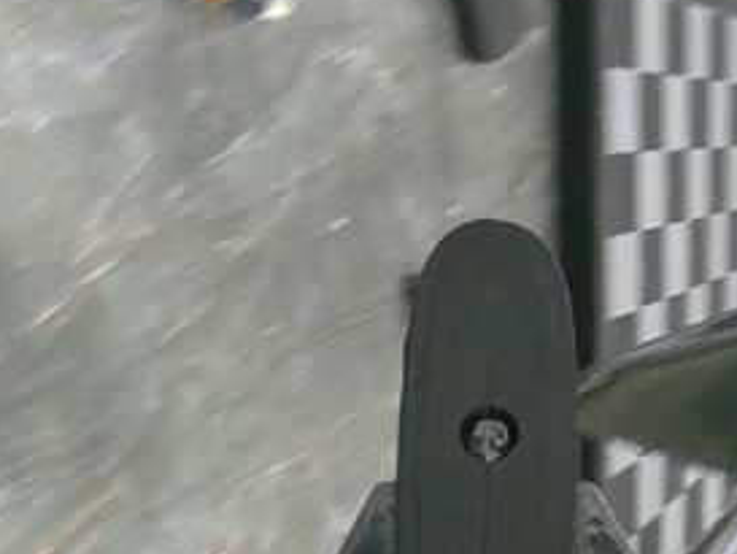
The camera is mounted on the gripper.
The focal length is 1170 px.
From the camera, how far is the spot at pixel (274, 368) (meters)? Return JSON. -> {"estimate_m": 0.337}
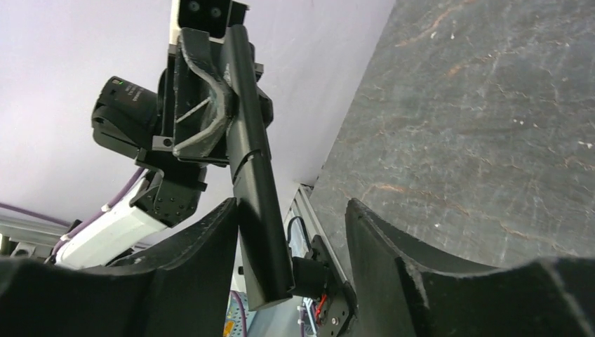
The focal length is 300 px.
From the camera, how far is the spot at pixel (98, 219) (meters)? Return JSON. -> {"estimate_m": 0.382}
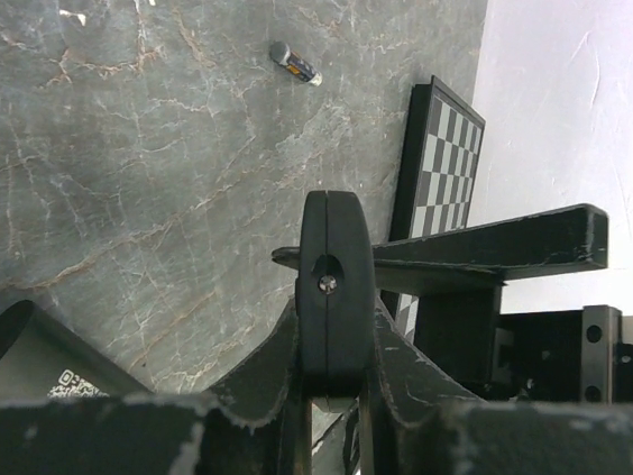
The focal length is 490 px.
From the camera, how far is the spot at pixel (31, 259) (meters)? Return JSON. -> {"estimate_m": 0.161}
